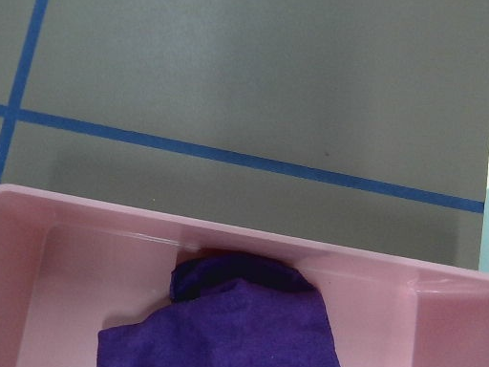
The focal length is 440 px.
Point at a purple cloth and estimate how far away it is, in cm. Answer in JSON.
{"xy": [237, 358], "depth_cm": 30.5}
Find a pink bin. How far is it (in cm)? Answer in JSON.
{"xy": [61, 268], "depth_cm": 34.3}
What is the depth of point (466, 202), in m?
0.377
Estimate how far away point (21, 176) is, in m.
0.355
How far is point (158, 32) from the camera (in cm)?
37.9
